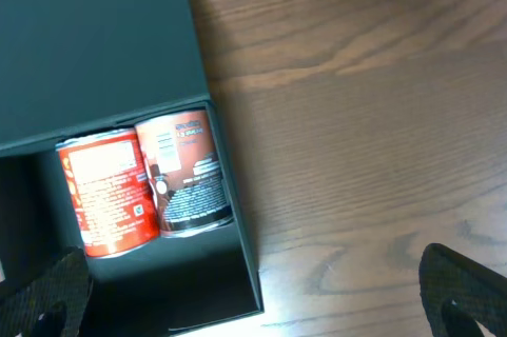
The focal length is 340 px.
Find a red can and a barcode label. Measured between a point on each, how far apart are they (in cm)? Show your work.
Red can: pixel (100, 158), depth: about 27.9 cm
Barcode label: pixel (169, 154), depth: about 27.9 cm
Difference across the image: about 5.6 cm
Depth difference = 27.9 - 27.9 = 0.0 cm
Straight-line distance = sqrt(difference across the image^2 + depth difference^2) = sqrt(5.6^2 + 0.0^2) = 5.6 cm
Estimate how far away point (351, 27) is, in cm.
35.0
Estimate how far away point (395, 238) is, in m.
0.36
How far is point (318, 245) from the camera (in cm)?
35.9
